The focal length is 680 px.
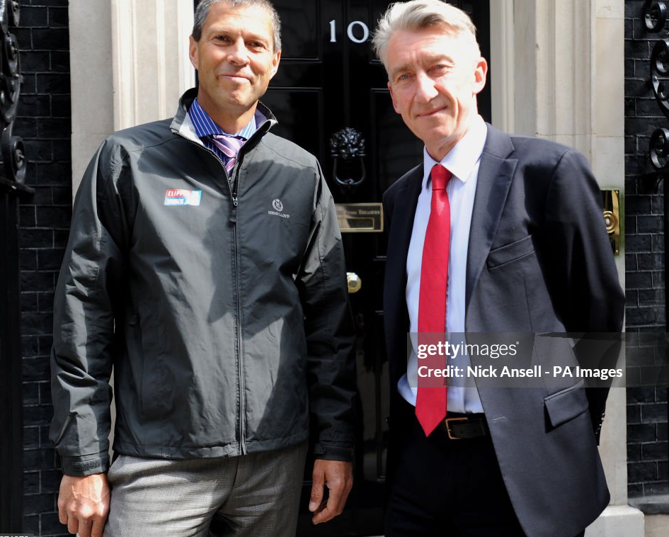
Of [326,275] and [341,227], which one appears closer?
[326,275]

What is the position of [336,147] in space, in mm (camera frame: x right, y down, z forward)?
(11, -650, 3679)

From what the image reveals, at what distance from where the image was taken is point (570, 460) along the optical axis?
76.4 inches

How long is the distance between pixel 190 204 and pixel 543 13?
2353 mm

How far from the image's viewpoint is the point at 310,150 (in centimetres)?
370

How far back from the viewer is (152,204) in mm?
2078

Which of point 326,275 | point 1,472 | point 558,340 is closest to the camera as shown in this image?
point 558,340

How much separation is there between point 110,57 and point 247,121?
4.47ft

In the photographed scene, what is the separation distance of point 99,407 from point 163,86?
1765mm

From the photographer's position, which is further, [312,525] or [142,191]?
[312,525]

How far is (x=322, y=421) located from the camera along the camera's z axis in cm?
227

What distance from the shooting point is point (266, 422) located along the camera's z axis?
2.10 meters

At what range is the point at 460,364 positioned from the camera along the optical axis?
6.36 ft

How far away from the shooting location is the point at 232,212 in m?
2.14

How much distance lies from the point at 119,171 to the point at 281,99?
1.71m

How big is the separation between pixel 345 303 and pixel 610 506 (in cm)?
223

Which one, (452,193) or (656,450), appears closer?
(452,193)

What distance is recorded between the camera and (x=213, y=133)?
2203 millimetres

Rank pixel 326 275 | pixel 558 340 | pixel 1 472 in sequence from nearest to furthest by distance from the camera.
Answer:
pixel 558 340
pixel 326 275
pixel 1 472

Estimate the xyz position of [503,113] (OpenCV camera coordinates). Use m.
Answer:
(0.93, -0.85, 3.76)

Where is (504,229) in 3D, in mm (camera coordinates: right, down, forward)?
(479, -109, 1928)

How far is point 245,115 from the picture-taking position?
2255 millimetres

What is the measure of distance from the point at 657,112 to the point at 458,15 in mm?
2178
